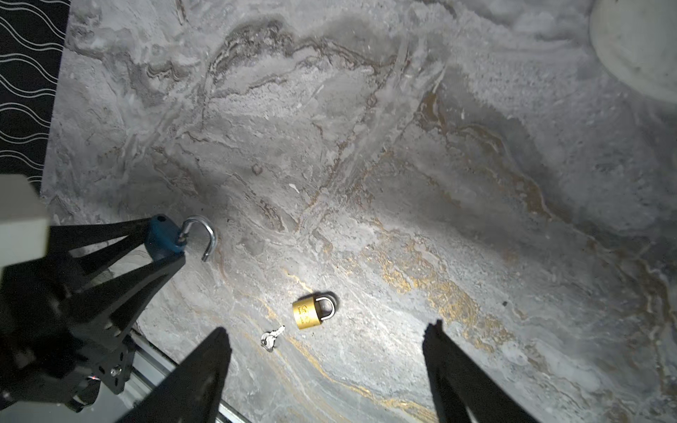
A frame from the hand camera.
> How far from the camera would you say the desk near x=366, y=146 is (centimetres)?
about 21.6 cm
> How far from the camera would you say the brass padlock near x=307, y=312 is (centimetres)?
about 22.1 cm
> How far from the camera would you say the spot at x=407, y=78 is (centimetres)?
about 20.4 cm
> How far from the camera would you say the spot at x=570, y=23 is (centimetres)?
about 16.5 cm
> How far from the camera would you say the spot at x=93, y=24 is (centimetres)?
about 38.7 cm
